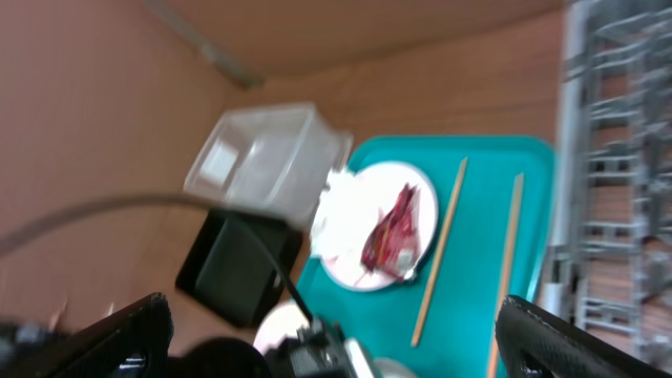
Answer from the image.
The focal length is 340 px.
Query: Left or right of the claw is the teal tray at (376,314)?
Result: Right
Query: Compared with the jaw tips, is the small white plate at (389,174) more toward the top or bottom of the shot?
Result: Top
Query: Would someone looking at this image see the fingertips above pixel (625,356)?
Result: Yes
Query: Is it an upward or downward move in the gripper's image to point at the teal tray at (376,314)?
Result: Down
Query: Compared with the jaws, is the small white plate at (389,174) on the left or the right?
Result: Right
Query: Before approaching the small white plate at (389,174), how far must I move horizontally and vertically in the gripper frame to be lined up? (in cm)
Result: Right 7.9 centimetres / down 12.0 centimetres
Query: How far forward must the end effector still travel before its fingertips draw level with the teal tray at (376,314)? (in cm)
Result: About 24.9 centimetres
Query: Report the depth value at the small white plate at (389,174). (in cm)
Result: About 50.1 centimetres
